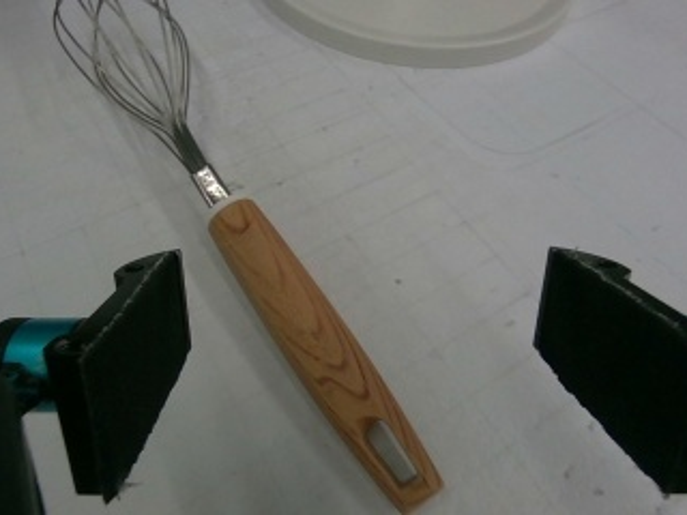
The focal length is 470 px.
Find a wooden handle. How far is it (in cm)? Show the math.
Position in the image: (327, 359)
Edge pixels: (296, 372), (353, 334)
Span in the image = sqrt((353 - 296)^2 + (372 - 334)^2) = 69 px
Real span: about 2.2 cm
Depth = focal length * real span / span in the image = 470 * 2.2 / 69 = 15.0 cm
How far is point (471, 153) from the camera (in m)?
0.223
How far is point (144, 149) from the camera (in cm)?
21.8
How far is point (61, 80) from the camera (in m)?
0.241
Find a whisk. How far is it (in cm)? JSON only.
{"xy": [134, 67], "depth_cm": 24.9}
